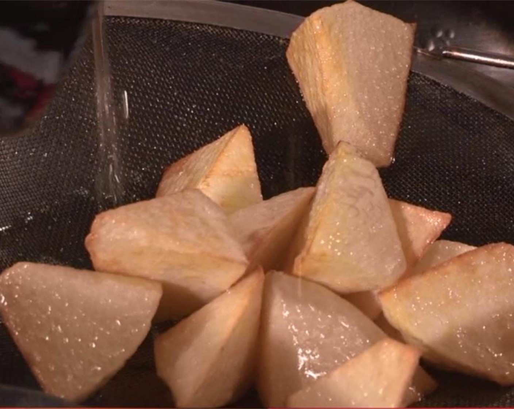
In this image, which is closer: the point at (462, 112) or the triangular potato wedge seen at (170, 248)? -> The triangular potato wedge seen at (170, 248).
I'd like the distance from the camera to the point at (463, 271). Use cm. -> Approx. 36.7 cm.
What distance separates the point at (41, 295) from the camera in cm? -> Approx. 35.6 cm.
